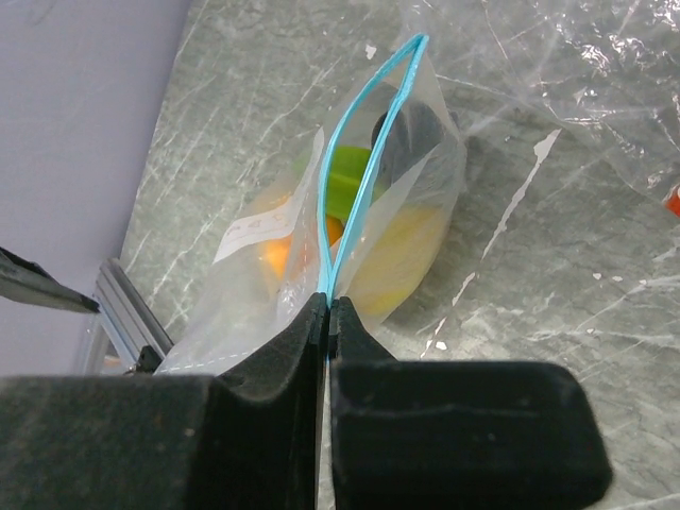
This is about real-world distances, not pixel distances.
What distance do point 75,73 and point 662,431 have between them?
692 millimetres

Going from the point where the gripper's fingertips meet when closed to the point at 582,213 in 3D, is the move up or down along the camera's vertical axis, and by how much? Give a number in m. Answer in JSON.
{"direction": "up", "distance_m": 0.042}

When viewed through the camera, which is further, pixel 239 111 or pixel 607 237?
pixel 239 111

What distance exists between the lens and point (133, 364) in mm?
637

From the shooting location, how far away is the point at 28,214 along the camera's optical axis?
1.917ft

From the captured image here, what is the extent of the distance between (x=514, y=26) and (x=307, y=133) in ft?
0.673

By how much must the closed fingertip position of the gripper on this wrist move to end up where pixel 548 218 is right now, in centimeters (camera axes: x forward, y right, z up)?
(13.1, 13.8, 4.0)

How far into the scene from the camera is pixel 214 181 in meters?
0.512

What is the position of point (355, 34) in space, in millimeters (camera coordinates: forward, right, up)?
(380, 7, 199)

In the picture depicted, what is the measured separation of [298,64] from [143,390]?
17.37 inches

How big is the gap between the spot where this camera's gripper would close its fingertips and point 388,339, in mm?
220

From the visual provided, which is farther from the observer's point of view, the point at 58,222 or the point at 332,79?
the point at 58,222

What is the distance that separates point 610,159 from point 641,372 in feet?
0.429

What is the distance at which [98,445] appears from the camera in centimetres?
3.0

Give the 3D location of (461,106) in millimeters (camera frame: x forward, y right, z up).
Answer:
(318, 87, 111)

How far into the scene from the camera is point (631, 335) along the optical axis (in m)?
0.251

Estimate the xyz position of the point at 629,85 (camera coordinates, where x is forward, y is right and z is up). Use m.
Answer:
(0.251, 0.171, 0.101)

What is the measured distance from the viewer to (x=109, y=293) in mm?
685

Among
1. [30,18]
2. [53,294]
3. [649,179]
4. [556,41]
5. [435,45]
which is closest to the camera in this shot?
[53,294]

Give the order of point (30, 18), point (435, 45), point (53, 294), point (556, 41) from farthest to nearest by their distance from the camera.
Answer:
point (30, 18)
point (435, 45)
point (556, 41)
point (53, 294)

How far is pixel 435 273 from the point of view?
0.331 meters

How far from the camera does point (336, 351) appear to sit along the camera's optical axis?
9.6 centimetres

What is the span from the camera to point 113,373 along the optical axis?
0.751 meters

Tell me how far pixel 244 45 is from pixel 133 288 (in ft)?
1.322

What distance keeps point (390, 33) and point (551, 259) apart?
9.07 inches

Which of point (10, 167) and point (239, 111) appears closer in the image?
point (239, 111)

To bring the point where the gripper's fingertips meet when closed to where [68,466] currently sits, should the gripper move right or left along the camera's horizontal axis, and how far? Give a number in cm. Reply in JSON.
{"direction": "left", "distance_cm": 1.7}
